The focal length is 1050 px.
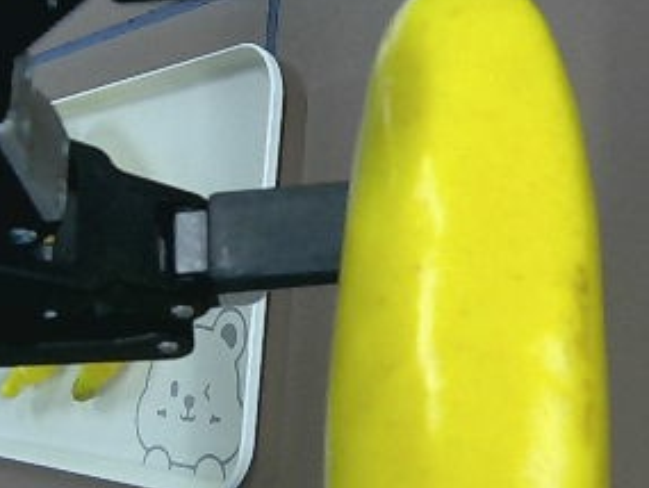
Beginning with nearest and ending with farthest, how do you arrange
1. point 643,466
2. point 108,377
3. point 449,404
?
point 449,404, point 643,466, point 108,377

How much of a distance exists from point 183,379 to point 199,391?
0.019 metres

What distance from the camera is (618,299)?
42.7 centimetres

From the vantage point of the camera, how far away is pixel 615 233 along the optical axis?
432mm

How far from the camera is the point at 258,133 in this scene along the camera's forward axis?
2.027 ft

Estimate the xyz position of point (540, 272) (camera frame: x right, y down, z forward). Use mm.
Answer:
(26, 3, 128)

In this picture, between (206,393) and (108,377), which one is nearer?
(206,393)

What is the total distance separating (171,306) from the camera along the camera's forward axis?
0.927 ft

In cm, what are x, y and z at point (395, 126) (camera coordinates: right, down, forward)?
(1.0, -1.6, 14.2)

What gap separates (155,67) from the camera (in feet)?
2.371

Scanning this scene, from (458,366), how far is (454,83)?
0.132ft

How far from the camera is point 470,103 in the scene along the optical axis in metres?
0.138

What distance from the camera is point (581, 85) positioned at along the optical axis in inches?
17.98

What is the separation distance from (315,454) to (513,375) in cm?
43.6

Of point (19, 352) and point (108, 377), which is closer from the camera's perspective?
point (19, 352)

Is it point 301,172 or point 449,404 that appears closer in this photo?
point 449,404

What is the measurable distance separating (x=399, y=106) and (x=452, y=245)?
0.081ft

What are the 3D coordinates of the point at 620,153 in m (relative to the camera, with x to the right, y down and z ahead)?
(0.124, -0.038, 0.436)

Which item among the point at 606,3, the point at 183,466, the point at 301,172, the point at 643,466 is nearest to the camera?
the point at 643,466

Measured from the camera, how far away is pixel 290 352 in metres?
0.574

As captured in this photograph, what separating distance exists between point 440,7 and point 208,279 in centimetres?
14.4

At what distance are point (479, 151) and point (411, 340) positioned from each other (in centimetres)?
2.7

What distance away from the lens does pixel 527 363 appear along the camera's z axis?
12.3 cm
